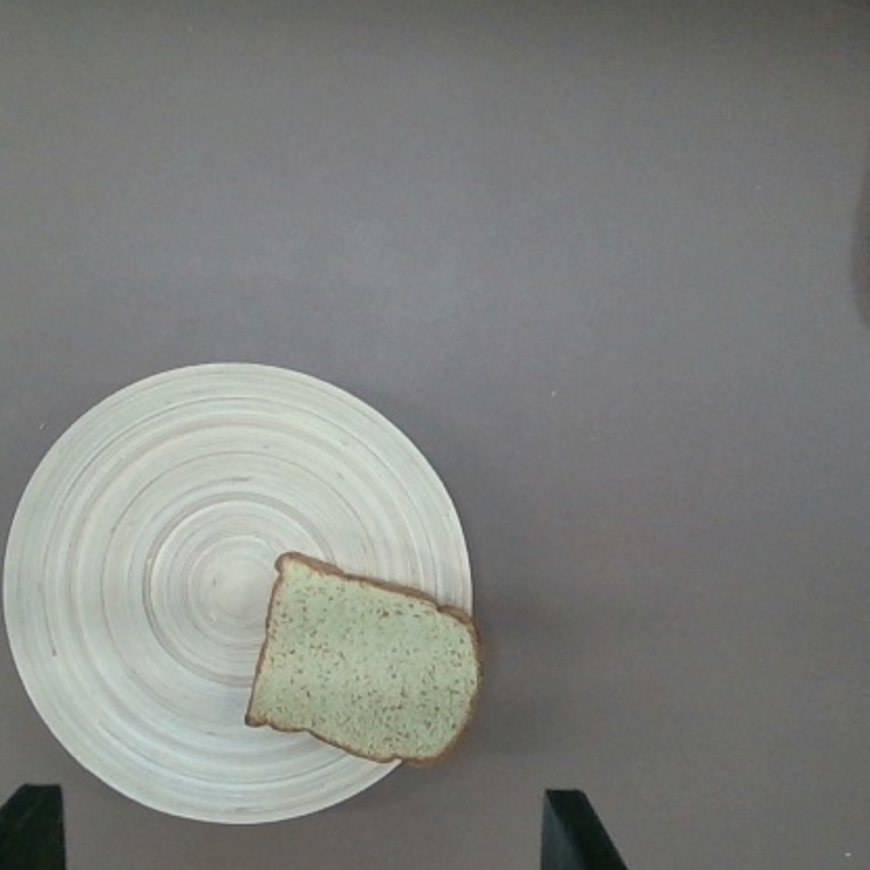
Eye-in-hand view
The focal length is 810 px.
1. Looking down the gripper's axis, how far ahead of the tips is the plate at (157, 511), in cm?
around 37.4 centimeters
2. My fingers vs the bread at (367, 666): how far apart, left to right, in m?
0.015 meters to the right
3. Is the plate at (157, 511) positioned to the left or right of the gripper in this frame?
left
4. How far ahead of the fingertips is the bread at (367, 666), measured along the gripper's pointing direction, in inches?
around 13.4 inches
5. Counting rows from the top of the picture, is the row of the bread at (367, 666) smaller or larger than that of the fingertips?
smaller
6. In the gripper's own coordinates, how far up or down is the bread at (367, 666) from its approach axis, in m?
0.073 meters down
